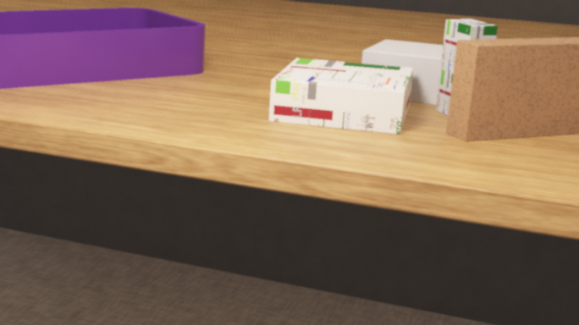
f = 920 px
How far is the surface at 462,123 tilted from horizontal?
90 deg
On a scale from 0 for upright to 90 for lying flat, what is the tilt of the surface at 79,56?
0 deg
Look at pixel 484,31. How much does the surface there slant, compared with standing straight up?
0 deg
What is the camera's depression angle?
16 deg
